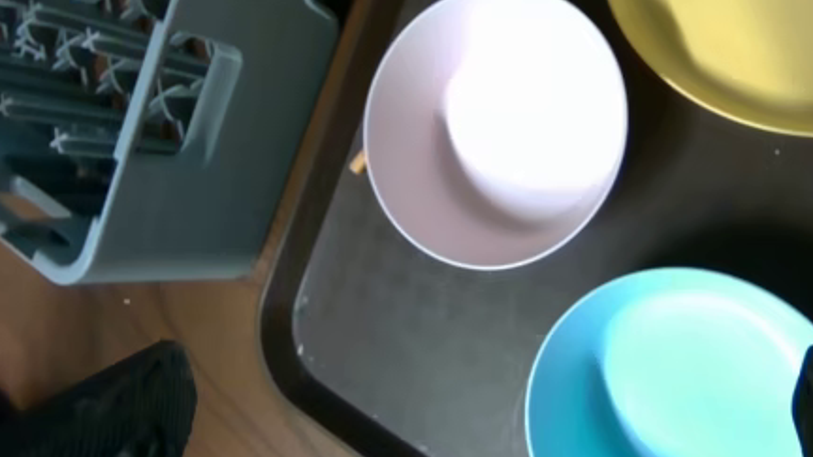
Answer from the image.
Relative to my fingers, the light-blue bowl located at (x=672, y=352) is on my right.
The forward distance from the fingertips along the gripper's axis to the white bowl located at (x=497, y=119) is 21.3 cm.
The side-to-side move that centers the gripper on the white bowl located at (x=497, y=119) is 0.4 cm to the right.
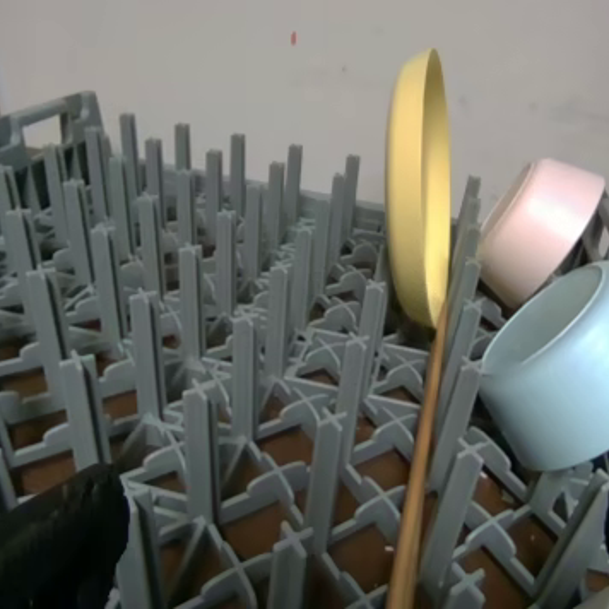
Relative to my fingers, the light-blue bowl located at (x=592, y=354) is on my right.
The forward distance from the fingertips along the gripper's axis to the chopstick located at (x=402, y=573) is 8.2 cm.
The side-to-side move that centers the gripper on the chopstick located at (x=402, y=573) is 1.8 cm to the right.
